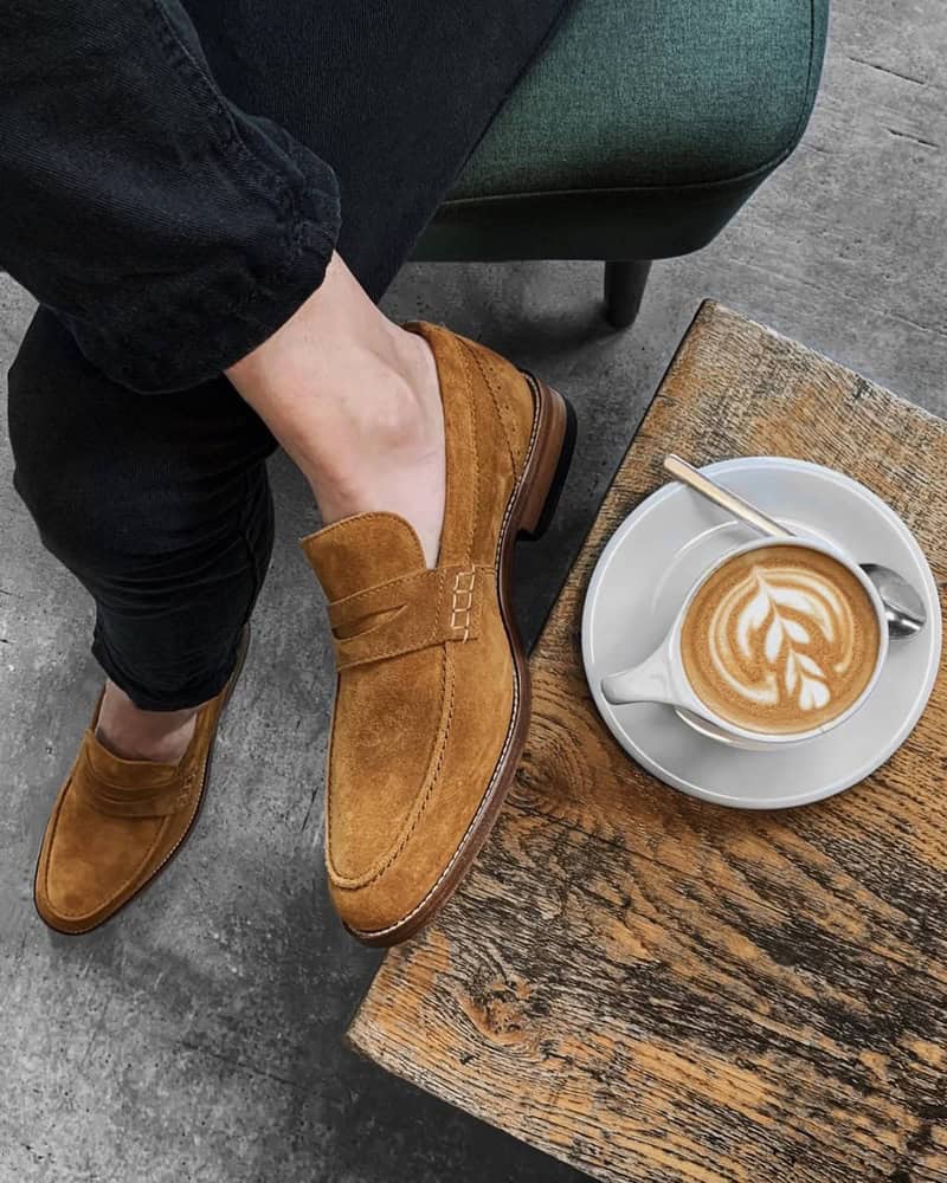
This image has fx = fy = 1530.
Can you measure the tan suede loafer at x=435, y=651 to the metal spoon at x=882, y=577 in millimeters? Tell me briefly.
Somewhere around 199mm.
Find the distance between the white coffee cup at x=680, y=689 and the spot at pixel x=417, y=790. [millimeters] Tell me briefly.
About 131mm.
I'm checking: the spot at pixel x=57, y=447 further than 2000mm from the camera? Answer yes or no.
no
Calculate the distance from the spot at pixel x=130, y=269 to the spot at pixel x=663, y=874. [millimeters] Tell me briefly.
Roughly 346mm in a straight line.
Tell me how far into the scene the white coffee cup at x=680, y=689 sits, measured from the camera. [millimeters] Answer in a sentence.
The white coffee cup at x=680, y=689 sits about 622mm away.
